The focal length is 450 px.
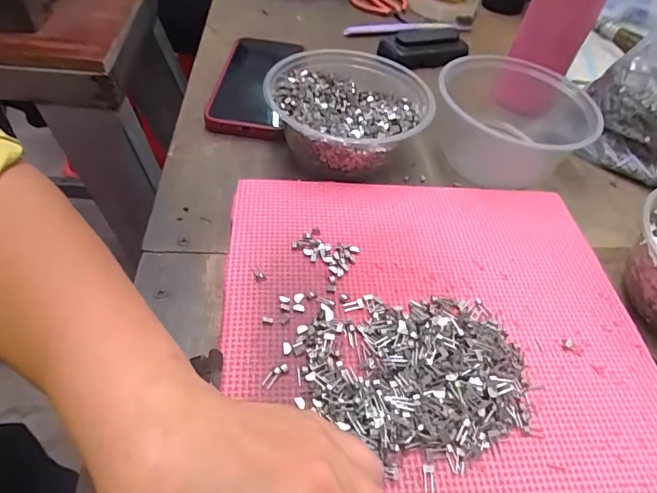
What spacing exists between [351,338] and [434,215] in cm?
13.1

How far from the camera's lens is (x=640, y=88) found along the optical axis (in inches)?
15.65

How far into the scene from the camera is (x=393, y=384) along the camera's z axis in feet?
0.80

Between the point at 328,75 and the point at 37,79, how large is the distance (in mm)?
389

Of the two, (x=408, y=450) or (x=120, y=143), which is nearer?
(x=408, y=450)

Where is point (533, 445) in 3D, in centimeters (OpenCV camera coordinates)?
(10.9, 10.6, 23.9)

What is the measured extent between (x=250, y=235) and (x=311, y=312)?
0.07 m

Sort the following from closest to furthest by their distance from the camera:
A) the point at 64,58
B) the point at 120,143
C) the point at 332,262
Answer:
the point at 332,262 < the point at 64,58 < the point at 120,143

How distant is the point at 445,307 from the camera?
28.6cm

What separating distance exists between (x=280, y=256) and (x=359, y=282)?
56 mm

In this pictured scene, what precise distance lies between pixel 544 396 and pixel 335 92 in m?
0.29

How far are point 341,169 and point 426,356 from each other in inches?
6.80

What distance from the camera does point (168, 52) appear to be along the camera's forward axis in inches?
30.54

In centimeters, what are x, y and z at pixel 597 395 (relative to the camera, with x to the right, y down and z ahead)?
(15.8, 8.7, 26.2)

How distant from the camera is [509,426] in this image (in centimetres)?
24.0

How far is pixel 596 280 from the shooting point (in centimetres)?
31.9

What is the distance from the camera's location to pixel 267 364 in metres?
0.25

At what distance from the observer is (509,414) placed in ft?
0.79

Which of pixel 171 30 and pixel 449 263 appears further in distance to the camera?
pixel 171 30

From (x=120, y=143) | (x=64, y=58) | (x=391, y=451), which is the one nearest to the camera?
(x=391, y=451)

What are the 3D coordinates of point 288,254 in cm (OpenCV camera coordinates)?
(-2.7, 0.6, 30.2)

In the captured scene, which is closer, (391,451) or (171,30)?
(391,451)

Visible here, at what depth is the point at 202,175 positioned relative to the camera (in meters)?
0.36
